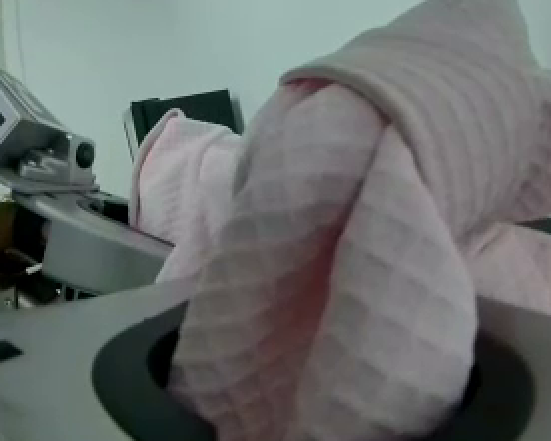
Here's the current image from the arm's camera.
The surface at <356, 12> is at a depth of 54.6cm.
In this image, the depth of the surface at <530, 16> is roughly 28.4cm.
In camera coordinates, the surface at <96, 2> has a depth of 138.1cm.
The image puts the surface at <382, 14> at a depth of 49.4cm.
In this image, the depth of the surface at <214, 116> is roughly 113.1cm.
Looking at the surface at <262, 4> and the surface at <84, 116>, what sits nearer the lens is the surface at <262, 4>.
The surface at <84, 116> and the surface at <356, 12> are 164.7cm apart.
The straight-line distance between the surface at <530, 16> and the surface at <214, 116> is 106.4cm.
